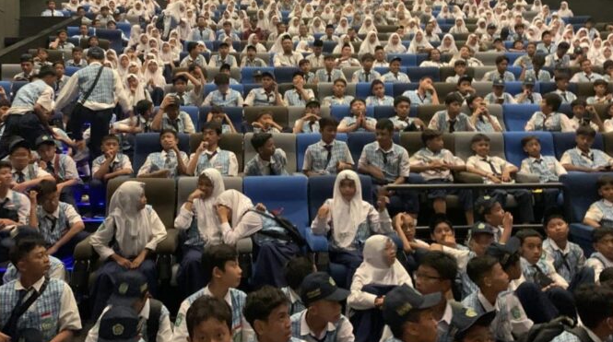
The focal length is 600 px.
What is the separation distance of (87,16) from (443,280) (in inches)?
460

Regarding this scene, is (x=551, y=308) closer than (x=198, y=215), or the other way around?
(x=551, y=308)

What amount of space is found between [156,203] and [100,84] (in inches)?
78.7

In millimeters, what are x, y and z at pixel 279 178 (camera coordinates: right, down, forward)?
(-235, 65, 5254)

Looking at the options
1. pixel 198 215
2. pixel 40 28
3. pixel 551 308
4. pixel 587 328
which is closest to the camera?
pixel 587 328

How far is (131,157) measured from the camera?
21.6ft

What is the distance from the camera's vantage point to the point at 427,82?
8020 mm

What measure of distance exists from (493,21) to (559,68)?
587 centimetres

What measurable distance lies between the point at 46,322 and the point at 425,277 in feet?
6.80

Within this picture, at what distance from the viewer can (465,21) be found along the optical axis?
14.9m

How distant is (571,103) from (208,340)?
253 inches

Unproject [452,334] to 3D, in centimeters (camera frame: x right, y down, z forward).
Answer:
(71, 79, 292)

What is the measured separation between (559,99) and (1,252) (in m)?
6.06

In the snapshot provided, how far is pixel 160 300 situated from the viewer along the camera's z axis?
4.32 meters

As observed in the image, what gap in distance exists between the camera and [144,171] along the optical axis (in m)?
5.78

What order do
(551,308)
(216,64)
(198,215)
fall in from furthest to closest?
1. (216,64)
2. (198,215)
3. (551,308)

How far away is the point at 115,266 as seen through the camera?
4.07m

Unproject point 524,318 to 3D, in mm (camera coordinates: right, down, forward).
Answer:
(1291, 873, 3562)

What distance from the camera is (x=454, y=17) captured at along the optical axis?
1555 cm

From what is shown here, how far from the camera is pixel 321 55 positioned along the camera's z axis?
1031cm

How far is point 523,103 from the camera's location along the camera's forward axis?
25.9 ft

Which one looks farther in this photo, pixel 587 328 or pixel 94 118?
pixel 94 118

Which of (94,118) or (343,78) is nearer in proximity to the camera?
(94,118)
